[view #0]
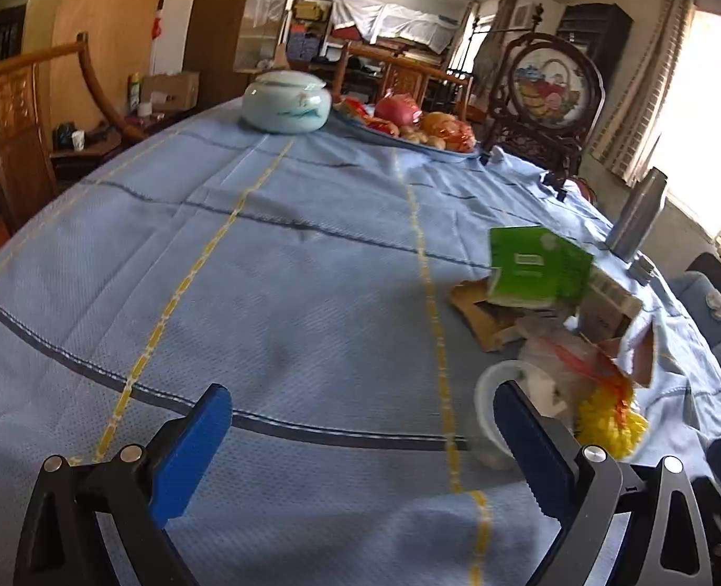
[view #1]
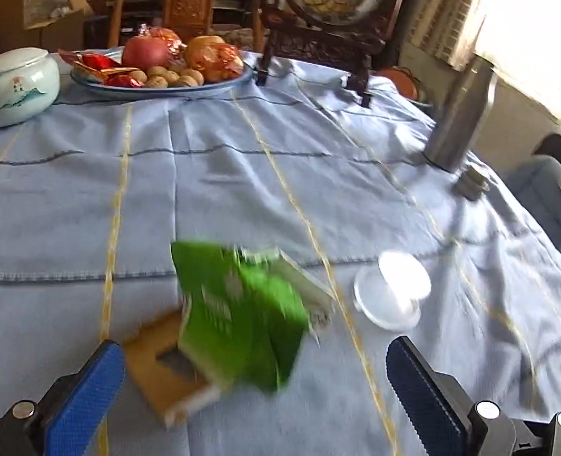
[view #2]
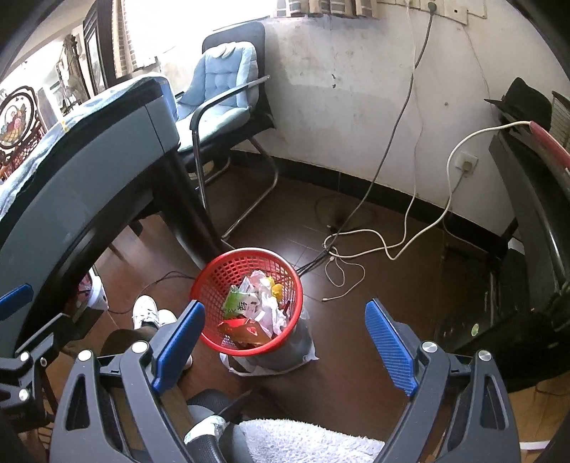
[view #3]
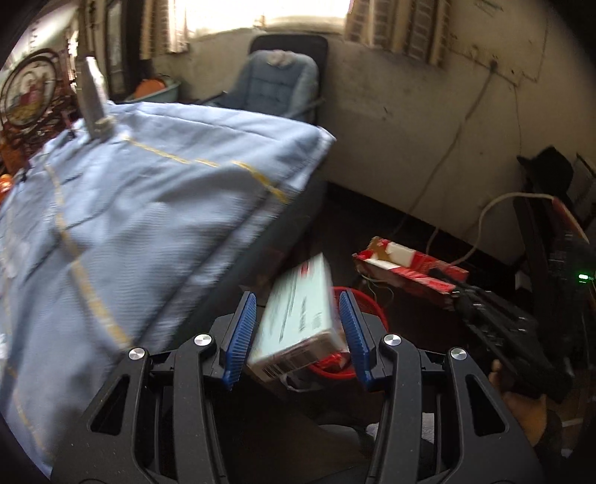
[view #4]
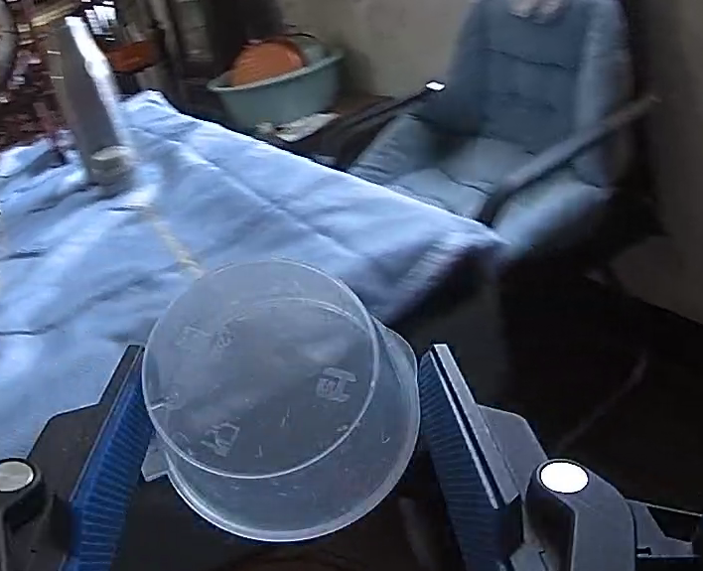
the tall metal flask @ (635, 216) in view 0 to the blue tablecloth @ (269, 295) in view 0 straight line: 623mm.
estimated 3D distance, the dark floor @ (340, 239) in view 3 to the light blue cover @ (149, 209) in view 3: 1102mm.
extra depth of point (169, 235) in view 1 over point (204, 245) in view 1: 84mm.
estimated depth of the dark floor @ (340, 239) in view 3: 1202mm.
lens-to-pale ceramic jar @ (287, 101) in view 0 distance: 393mm.
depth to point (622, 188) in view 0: 1163mm.
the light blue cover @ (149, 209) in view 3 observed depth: 155mm.
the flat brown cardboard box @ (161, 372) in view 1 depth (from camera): 151mm.
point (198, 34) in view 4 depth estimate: 2134mm.
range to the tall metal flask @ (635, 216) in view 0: 420mm.
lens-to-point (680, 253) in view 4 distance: 1080mm.
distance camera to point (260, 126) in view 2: 846mm.
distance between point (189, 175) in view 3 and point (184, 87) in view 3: 1524mm.
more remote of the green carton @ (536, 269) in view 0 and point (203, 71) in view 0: Point (203, 71) in view 0.
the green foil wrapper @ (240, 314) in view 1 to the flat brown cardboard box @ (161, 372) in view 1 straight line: 66mm.
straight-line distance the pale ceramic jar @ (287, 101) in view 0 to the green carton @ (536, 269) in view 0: 392mm.
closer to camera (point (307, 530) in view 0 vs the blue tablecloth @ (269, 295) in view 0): Point (307, 530) in view 0.
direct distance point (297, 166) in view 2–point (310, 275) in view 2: 623mm.
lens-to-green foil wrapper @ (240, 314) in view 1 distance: 128mm.
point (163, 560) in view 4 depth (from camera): 301mm.
